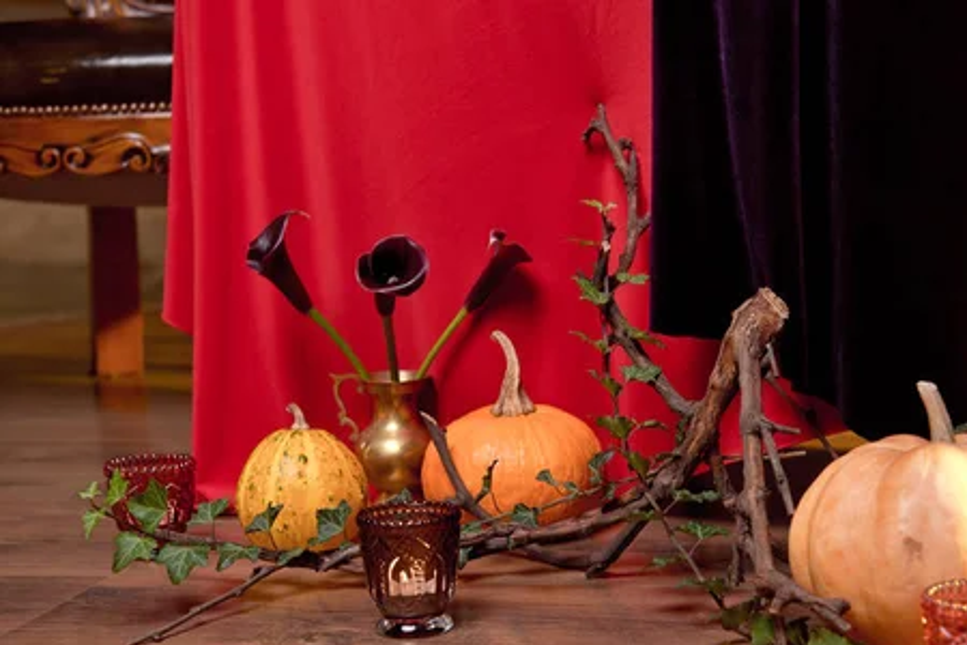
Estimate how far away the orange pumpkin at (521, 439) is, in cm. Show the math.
Opposite edges: (511, 340), (423, 495)
Physical size ≈ 18.9 cm
Size in the image = √((511 − 423)² + (495 − 340)²) = 178 px
Focal length ≈ 1560 px
Depth = focal length × physical size / size in the image = 1560 × 18.9 / 178 = 165.6 cm
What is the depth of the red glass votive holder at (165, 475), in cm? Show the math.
Opposite edges: (102, 473), (195, 473)
Physical size ≈ 9.6 cm
Size in the image = 195 − 102 = 93 px
Depth = focal length × physical size / size in the image = 1560 × 9.6 / 93 = 161.0 cm
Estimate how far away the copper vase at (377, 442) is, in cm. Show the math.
Opposite edges: (384, 370), (384, 499)
Physical size ≈ 14.4 cm
Size in the image = 499 − 370 = 129 px
Depth = focal length × physical size / size in the image = 1560 × 14.4 / 129 = 174.1 cm
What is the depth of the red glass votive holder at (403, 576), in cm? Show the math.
Opposite edges: (409, 502), (409, 635)
Physical size ≈ 10.9 cm
Size in the image = 635 − 502 = 133 px
Depth = focal length × physical size / size in the image = 1560 × 10.9 / 133 = 127.8 cm
